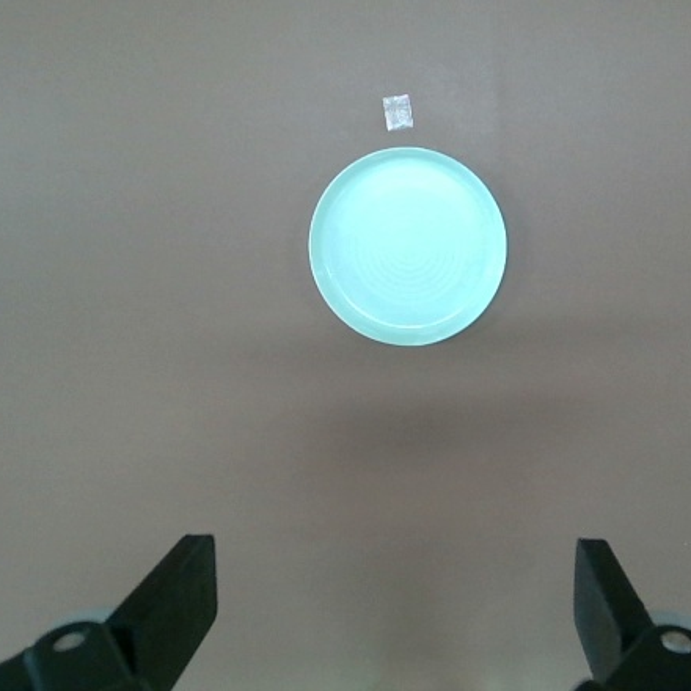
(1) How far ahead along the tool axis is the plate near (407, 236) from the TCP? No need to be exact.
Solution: I'd say 0.43 m.
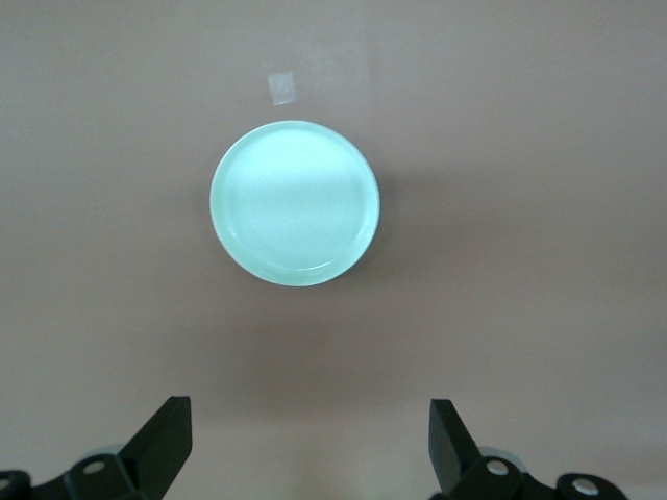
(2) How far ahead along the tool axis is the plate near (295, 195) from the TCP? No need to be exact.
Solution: I'd say 0.30 m.
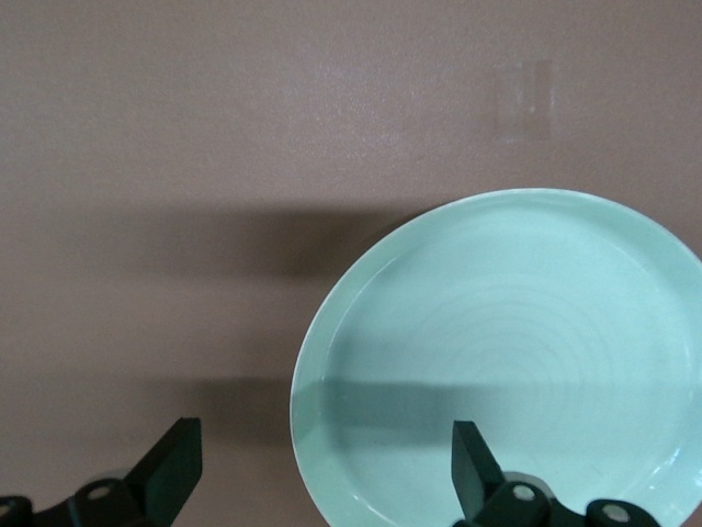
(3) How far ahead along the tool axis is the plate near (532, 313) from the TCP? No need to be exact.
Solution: I'd say 0.02 m.
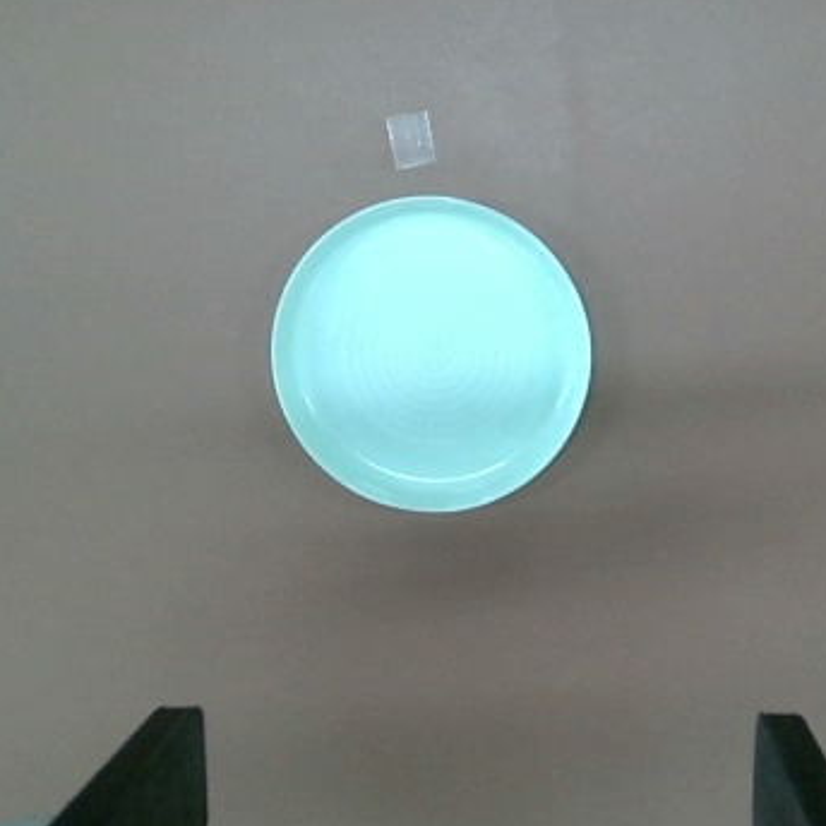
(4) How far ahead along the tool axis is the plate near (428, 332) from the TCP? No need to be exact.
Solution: I'd say 0.40 m.
